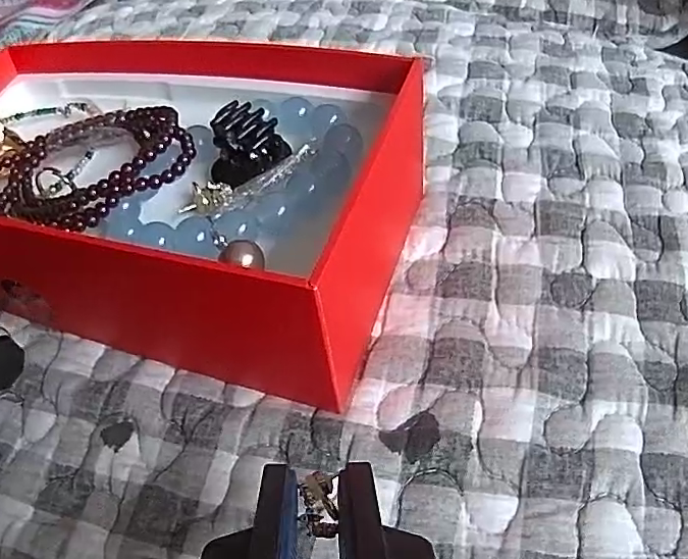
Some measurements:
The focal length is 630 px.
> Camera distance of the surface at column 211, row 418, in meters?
Somewhere near 0.175 m.
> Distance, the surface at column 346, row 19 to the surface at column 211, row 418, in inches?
About 9.2 in apart.
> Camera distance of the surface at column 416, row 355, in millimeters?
It's about 183 mm away.
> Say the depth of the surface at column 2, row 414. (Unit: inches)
The surface at column 2, row 414 sits about 7.1 in away.
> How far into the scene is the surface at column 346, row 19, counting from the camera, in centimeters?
The camera is 31.8 cm from the surface at column 346, row 19.
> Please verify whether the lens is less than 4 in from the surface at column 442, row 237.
no
